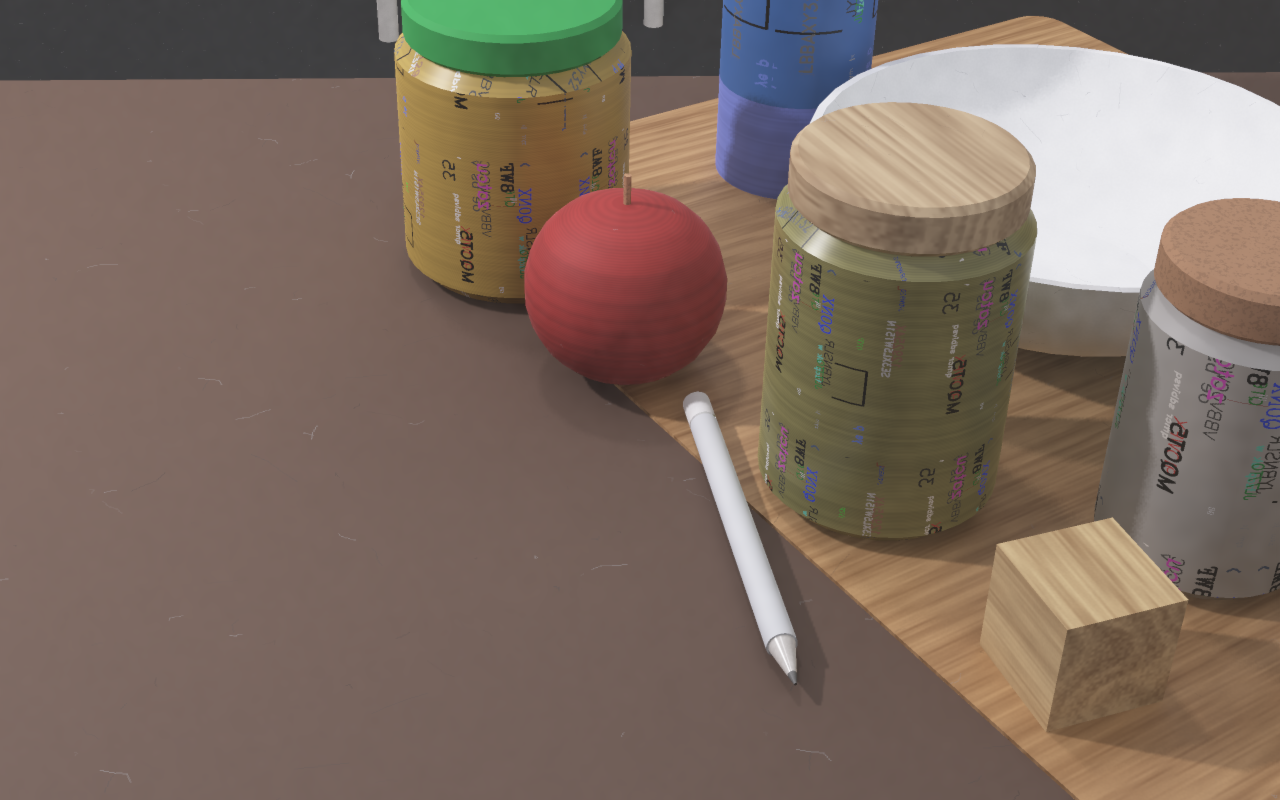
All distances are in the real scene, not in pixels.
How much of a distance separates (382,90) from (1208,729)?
1.545ft

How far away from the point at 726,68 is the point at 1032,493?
0.232 m

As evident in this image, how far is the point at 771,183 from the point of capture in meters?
0.715

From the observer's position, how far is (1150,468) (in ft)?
1.656

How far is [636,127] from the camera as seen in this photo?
0.768m

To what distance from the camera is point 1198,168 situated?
69.0 cm

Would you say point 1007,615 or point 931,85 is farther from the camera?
point 931,85

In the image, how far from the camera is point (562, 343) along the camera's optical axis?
582mm

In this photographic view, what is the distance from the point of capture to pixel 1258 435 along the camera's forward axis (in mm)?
482

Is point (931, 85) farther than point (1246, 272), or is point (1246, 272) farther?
point (931, 85)

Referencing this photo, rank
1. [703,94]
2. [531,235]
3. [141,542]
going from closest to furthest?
[141,542], [531,235], [703,94]

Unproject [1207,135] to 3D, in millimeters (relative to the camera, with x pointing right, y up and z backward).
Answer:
(218, 101, -690)

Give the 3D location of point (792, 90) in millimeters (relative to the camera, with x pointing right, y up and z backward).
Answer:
(59, 119, -691)

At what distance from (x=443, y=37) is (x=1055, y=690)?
29.0cm

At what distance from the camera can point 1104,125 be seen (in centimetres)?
71.0

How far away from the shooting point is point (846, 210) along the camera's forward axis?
48.2 cm

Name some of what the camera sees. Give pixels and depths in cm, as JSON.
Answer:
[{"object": "pen", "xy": [742, 534], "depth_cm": 52.9}]

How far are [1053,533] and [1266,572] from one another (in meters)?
0.071
